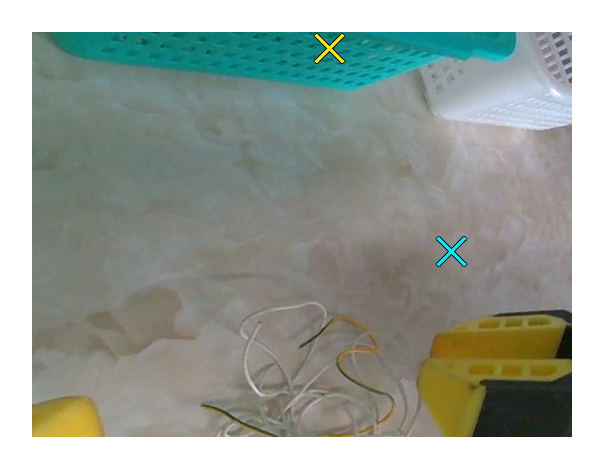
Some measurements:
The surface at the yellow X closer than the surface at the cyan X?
yes
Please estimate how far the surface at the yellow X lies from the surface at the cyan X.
179 millimeters
